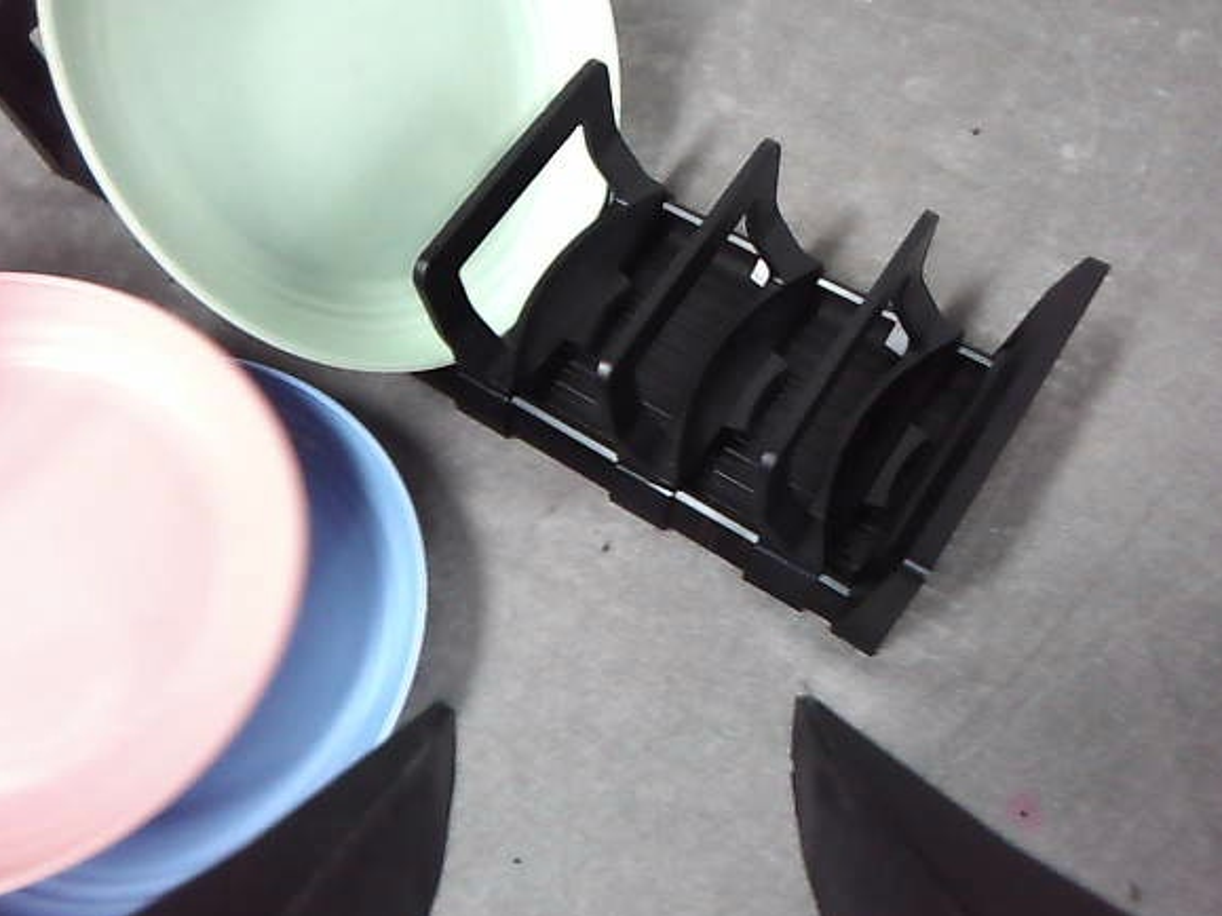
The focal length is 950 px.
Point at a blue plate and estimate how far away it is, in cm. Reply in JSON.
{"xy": [332, 705], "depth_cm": 31.6}
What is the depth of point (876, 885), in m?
0.089
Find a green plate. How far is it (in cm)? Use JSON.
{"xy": [285, 146], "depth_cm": 31.2}
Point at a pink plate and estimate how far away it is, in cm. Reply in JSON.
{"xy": [121, 494], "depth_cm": 33.1}
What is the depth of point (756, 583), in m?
0.328
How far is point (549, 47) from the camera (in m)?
0.354
